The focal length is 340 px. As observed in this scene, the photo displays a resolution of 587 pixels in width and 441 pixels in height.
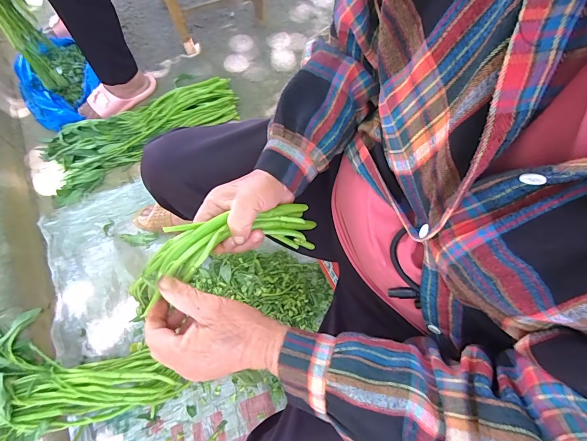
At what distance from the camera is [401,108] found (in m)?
0.269

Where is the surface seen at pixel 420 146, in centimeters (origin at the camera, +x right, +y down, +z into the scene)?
(9.8, -5.7, 26.0)

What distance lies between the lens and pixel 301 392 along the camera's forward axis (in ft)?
0.940

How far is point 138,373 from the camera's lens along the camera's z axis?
692 millimetres

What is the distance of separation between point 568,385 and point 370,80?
0.300 meters

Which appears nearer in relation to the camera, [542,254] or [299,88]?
[542,254]

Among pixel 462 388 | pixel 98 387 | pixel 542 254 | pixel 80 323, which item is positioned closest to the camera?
pixel 542 254

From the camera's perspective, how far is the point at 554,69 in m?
0.170

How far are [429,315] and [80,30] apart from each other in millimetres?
952

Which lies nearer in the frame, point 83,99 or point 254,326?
point 254,326

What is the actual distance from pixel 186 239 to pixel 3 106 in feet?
3.552

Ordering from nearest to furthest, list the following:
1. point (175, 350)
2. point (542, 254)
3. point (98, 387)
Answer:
point (542, 254) → point (175, 350) → point (98, 387)

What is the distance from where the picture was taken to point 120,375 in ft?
2.221

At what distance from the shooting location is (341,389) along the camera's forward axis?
0.265 metres

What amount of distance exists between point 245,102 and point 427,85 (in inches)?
33.98

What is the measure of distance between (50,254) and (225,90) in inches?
25.87

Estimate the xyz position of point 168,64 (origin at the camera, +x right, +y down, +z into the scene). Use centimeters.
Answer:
(-40.5, -50.4, 109.3)

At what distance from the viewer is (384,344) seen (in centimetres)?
29.0

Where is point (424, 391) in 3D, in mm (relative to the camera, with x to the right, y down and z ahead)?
(100, 131, 258)

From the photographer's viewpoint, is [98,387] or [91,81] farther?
[91,81]

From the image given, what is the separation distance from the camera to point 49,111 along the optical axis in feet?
3.144

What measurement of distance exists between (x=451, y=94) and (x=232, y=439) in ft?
2.614

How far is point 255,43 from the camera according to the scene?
113.0 cm
